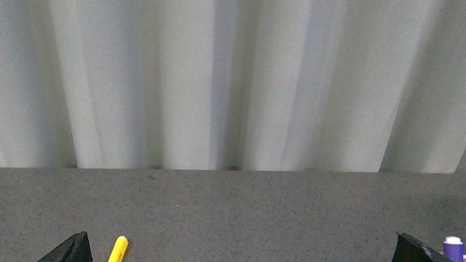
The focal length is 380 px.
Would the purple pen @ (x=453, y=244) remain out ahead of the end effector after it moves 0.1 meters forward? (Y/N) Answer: Y
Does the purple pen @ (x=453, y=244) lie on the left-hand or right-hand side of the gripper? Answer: right
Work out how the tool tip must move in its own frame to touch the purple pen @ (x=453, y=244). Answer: 0.218 meters right, 0.159 meters down, 0.181 meters forward
